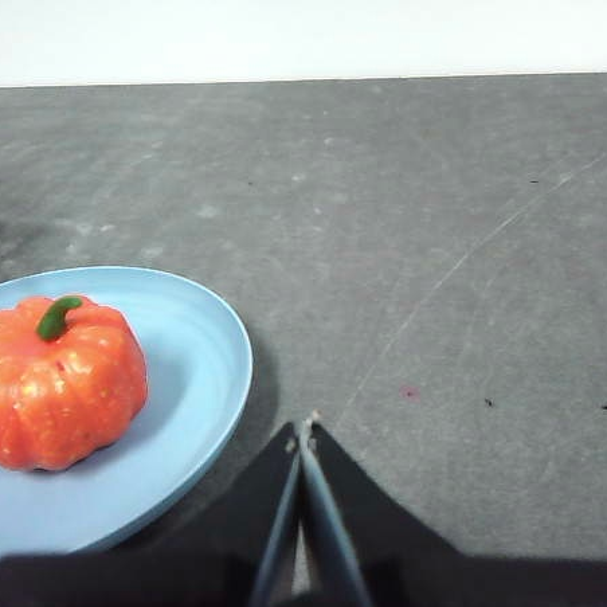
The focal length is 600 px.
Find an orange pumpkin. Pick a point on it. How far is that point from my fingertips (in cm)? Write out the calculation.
Where the fingertips would meet: pixel (301, 437), depth ≈ 13.4 cm
Orange pumpkin: pixel (47, 375), depth ≈ 23.9 cm
Forward = object depth − fingertip depth = 23.9 − 13.4 = 10.5 cm
Right of the fingertips ≈ -10.0 cm
Down from the fingertips ≈ -0.4 cm
Distance = √(forward² + right² + down²) = √(10.5² + (-10.0)² + (-0.4)²) = 14.5 cm
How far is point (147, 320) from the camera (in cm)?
34.7
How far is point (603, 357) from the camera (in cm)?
30.8
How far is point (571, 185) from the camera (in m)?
0.461
